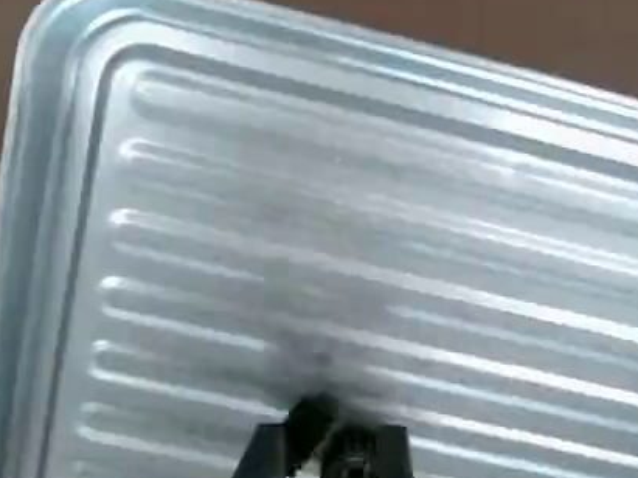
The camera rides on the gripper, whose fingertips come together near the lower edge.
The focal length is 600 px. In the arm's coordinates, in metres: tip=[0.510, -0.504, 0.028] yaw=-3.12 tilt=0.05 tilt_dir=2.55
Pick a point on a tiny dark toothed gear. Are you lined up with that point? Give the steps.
Tiny dark toothed gear: at (348, 471)
Where the gripper would land: (336, 414)
Error right in the image ≈ 0.003 m
Error up in the image ≈ -0.013 m
Image right, in the arm's axes = (cos(yaw), sin(yaw)) = (cos(-3.12), sin(-3.12)) = (-1.000, -0.022)
Image up, in the arm's axes = (-sin(yaw), cos(yaw)) = (0.022, -1.000)
Move = error right × image right + error up × image up = 0.003 × (-1.000, -0.022) + (-0.013) × (0.022, -1.000) = (-0.003, 0.013) m
Goal = tip + move = (0.510, -0.504) + (-0.003, 0.013) = (0.507, -0.491) m
Length of the move = √((-0.003)² + 0.013²) = 0.013 m
Lined up (within 0.02 m)? 0.013 < 0.02, so yes
